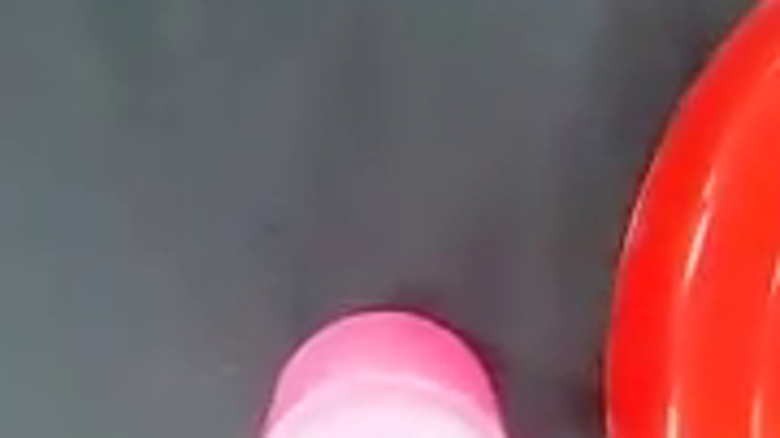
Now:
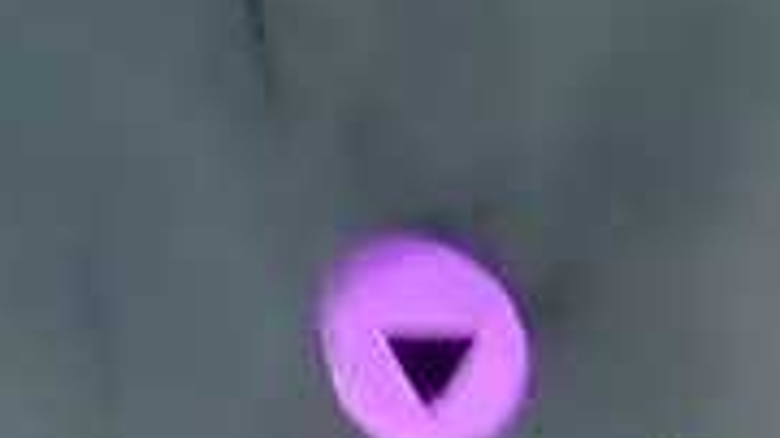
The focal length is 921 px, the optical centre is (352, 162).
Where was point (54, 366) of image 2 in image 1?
out of view
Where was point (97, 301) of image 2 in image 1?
out of view
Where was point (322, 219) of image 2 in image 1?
out of view
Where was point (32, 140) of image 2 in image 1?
out of view
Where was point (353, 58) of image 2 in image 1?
out of view
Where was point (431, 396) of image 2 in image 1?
out of view
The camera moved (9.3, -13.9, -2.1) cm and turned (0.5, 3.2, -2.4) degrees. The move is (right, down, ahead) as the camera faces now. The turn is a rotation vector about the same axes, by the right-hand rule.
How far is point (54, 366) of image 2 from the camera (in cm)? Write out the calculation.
Same point in image 1: out of view, so can't triangulate
Depth ≈ 18.7 cm
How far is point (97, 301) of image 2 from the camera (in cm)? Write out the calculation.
Same point in image 1: out of view, so can't triangulate
Depth ≈ 18.8 cm
